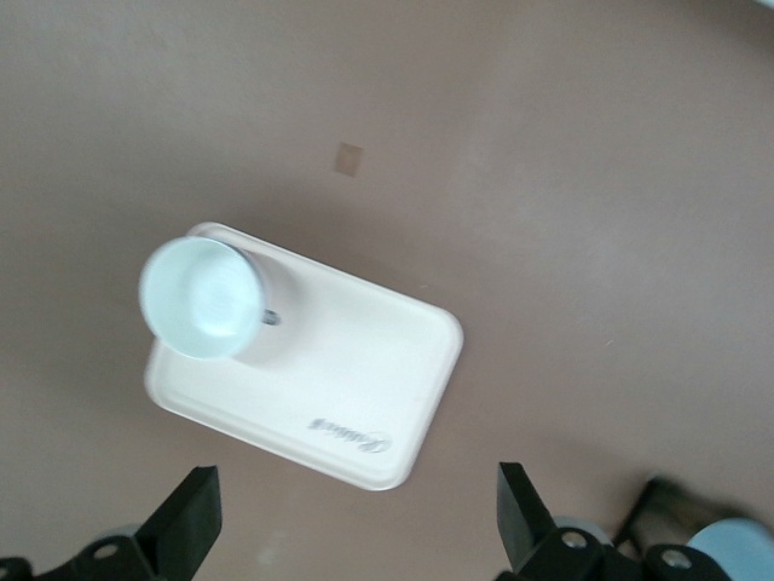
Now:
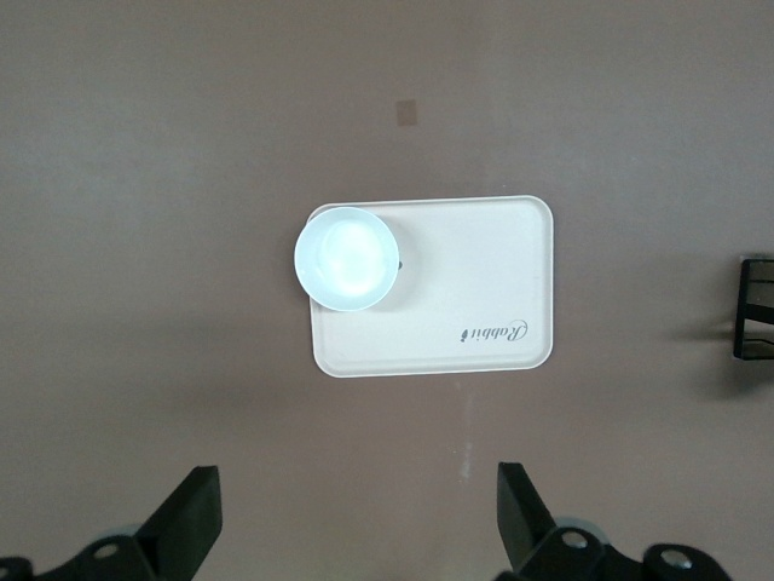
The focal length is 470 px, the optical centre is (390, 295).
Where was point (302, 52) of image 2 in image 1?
[257, 40]
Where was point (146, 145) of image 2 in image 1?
[46, 70]
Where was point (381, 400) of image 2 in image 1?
[204, 449]
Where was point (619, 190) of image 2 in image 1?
[550, 347]
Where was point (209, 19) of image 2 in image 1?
out of view
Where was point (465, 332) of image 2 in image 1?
[318, 420]
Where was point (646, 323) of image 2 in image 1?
hidden
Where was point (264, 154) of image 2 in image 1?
[173, 137]
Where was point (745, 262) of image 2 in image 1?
[651, 483]
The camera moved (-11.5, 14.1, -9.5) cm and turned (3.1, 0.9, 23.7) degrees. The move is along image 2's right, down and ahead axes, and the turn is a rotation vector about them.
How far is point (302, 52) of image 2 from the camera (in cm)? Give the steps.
Match in image 1: (257, 40)
Lens distortion: small
Corrected for the turn = (257, 40) rotated by (-3.1, -0.9, -23.7) degrees = (168, 144)
Shift in x = 168 - 302 = -134 px
Pixels from centre = 168 - 390 = -222 px
Depth = (focal length · move right - pixels from centre · move ahead) / shift = (470 · (-11.5) - (-222) · (-9.5)) / (-134) = (-5405 - 2109) / (-134) = -7514 / (-134) = 56.1 cm
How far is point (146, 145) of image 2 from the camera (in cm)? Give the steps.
Match in image 1: (46, 70)
Lens distortion: small
Corrected for the turn = (46, 70) rotated by (-3.1, -0.9, -23.7) degrees = (-16, 254)
Shift in x = -16 - 146 = -162 px
Pixels from centre = -16 - 390 = -406 px
Depth = (focal length · move right - pixels from centre · move ahead) / shift = (470 · (-11.5) - (-406) · (-9.5)) / (-162) = (-5405 - 3857) / (-162) = -9262 / (-162) = 57.2 cm
